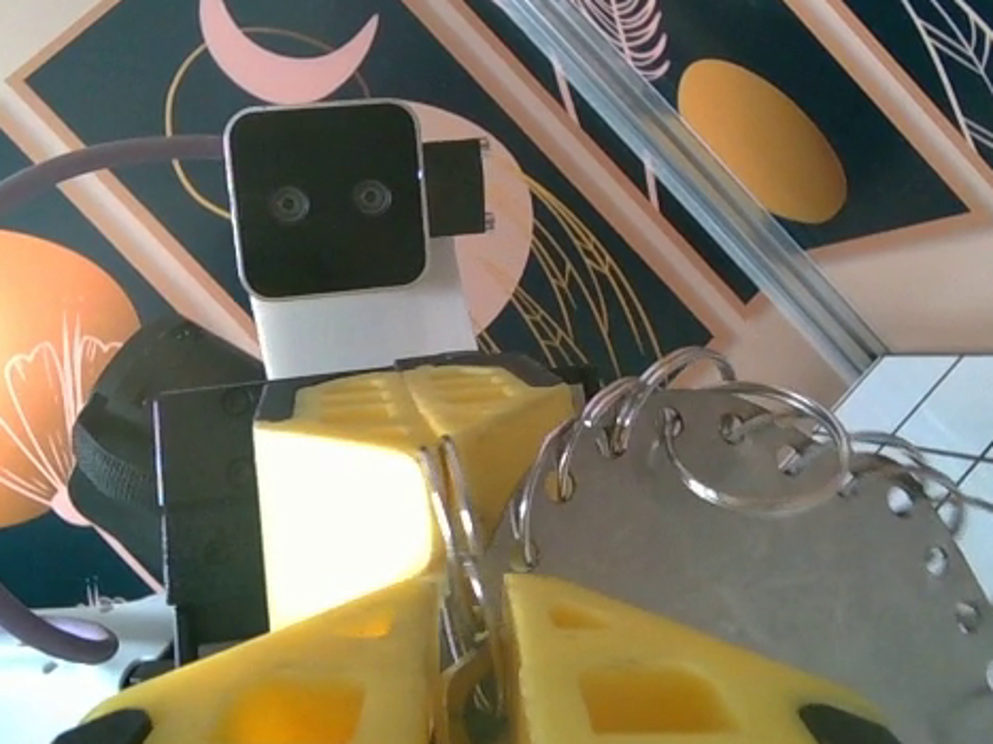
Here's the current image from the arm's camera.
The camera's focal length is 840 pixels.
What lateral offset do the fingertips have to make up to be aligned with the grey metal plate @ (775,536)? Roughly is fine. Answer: right by 4 cm
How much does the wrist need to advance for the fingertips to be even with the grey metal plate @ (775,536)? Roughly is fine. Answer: 2 cm
